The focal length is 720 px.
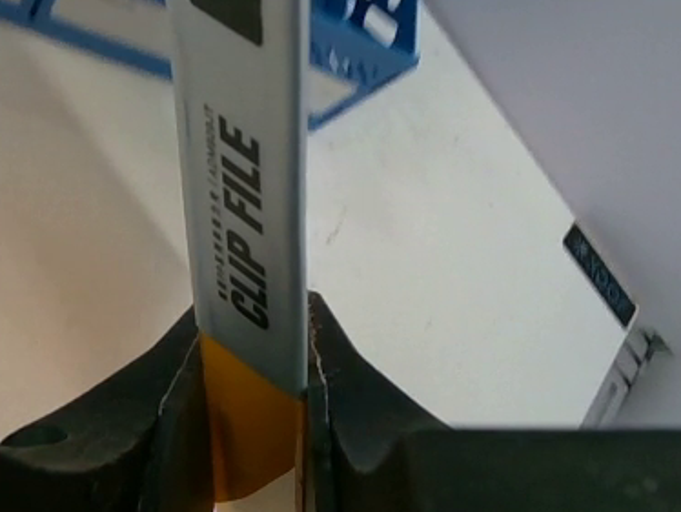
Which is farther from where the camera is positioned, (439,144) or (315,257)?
(439,144)

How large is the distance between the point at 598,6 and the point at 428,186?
0.620 feet

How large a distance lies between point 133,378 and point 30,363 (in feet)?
1.091

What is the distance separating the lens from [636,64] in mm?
567

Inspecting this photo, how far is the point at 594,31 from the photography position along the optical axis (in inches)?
22.39

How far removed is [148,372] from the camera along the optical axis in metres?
0.097

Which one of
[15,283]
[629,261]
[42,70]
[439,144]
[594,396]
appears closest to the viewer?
[15,283]

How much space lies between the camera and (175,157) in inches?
18.35

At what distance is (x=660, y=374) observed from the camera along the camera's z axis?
72.4cm

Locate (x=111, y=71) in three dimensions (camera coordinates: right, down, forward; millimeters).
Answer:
(-150, -120, 453)

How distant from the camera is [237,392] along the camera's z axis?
4.16 inches

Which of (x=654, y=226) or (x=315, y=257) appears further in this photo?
(x=654, y=226)

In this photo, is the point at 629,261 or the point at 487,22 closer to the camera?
the point at 487,22

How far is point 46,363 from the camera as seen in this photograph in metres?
0.396

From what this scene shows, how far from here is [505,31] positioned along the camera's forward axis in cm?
61.3

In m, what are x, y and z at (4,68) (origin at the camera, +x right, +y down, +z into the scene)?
(-0.204, -0.113, 0.414)

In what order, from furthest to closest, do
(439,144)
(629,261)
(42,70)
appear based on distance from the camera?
(629,261), (439,144), (42,70)

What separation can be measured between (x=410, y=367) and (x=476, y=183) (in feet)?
0.585

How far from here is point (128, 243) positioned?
0.437 metres

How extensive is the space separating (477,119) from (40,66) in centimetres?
37.4

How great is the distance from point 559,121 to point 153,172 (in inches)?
14.58

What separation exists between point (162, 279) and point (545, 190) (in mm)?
383

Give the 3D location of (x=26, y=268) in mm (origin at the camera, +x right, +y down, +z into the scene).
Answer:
(-181, 7, 399)
